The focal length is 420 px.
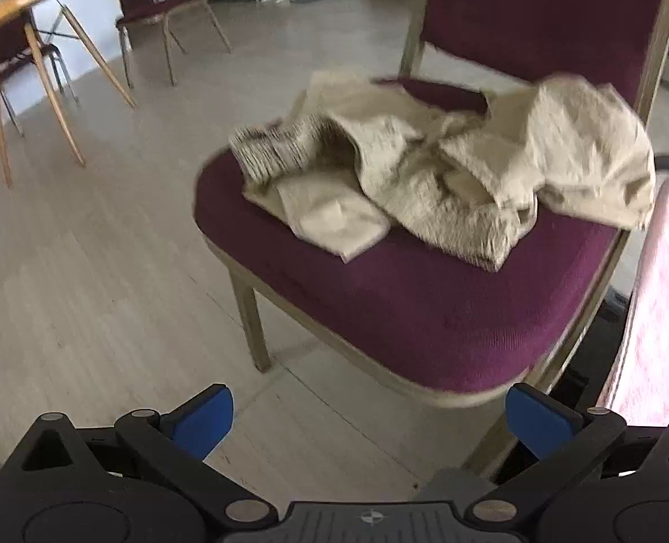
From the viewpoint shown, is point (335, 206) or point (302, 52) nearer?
point (335, 206)

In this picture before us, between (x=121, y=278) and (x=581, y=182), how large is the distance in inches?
36.77

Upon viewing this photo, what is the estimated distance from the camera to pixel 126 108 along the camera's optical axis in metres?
1.64

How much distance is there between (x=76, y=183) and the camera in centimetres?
125.6

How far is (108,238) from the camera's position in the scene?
1.01 meters

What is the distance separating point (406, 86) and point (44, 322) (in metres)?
0.94

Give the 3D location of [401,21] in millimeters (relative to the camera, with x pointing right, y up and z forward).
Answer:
(340, 1394, 2040)

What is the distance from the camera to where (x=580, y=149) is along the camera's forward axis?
269mm

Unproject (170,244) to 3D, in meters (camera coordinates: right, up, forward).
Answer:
(-0.392, 0.067, 0.961)

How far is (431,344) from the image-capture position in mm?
234

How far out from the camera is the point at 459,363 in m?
0.23

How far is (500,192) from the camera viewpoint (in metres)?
0.25

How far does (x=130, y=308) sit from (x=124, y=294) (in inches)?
2.07

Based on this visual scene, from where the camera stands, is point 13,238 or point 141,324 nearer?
point 141,324

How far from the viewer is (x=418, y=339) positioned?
0.776ft

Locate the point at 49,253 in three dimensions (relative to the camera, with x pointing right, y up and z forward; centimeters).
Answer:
(-82.4, 5.8, 102.2)

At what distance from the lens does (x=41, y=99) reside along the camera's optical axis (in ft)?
7.18

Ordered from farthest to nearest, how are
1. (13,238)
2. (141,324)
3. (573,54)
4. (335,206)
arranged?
(13,238), (141,324), (573,54), (335,206)

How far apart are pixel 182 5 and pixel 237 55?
404 mm

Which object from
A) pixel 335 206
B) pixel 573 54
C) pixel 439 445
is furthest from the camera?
pixel 439 445

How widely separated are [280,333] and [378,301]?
0.53 meters

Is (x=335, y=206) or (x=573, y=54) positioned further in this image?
(x=573, y=54)

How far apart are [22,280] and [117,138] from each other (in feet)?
2.31
